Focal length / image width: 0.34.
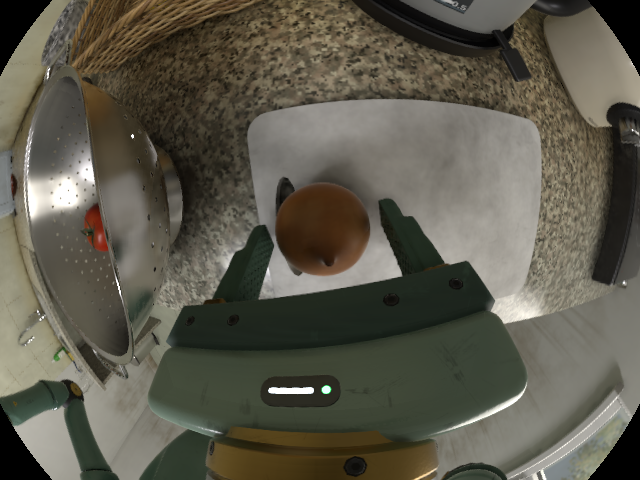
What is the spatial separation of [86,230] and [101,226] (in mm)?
30

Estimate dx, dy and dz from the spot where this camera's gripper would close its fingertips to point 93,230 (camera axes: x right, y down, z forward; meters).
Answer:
(-0.228, 0.002, -0.022)

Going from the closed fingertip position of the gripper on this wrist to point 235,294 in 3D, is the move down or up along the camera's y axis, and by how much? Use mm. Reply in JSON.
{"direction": "down", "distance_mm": 37}

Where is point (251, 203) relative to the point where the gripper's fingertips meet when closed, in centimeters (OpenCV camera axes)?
(-6.1, -2.0, 2.5)

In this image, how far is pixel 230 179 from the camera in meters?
0.172

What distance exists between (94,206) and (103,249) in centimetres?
4.6

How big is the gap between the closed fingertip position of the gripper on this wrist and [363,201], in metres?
0.035

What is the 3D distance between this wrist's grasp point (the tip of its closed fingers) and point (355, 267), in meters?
0.050

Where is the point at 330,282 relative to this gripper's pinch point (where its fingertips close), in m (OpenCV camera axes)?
(0.007, 0.048, 0.030)

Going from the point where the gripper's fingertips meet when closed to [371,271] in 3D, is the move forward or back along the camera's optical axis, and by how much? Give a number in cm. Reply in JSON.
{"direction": "forward", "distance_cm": 2.4}

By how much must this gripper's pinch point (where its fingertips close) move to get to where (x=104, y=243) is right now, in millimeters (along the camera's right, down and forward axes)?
(-221, 15, -10)

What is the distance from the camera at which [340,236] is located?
0.375ft

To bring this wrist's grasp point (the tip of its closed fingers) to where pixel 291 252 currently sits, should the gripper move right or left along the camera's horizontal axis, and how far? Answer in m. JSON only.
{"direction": "left", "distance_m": 0.019}

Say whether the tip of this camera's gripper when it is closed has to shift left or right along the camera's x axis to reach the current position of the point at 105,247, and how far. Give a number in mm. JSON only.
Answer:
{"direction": "left", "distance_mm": 224}

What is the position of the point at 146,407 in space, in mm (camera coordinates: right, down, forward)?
(-2027, 1957, 1388)

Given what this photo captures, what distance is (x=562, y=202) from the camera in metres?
0.140

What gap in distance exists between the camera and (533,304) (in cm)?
18.7

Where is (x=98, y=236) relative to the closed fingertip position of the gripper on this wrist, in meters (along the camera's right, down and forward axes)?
(-0.223, 0.008, -0.018)

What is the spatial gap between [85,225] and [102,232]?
0.032 metres

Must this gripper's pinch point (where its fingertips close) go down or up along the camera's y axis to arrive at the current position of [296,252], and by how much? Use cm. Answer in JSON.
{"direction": "down", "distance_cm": 1.9}
